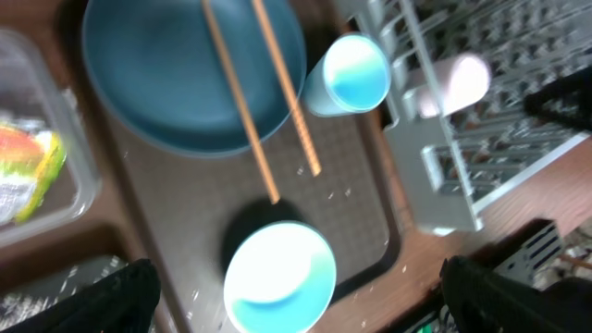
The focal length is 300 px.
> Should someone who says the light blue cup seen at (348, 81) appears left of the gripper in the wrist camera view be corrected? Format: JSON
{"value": "yes"}
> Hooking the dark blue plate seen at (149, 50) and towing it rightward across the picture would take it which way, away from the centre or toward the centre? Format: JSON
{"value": "toward the centre"}
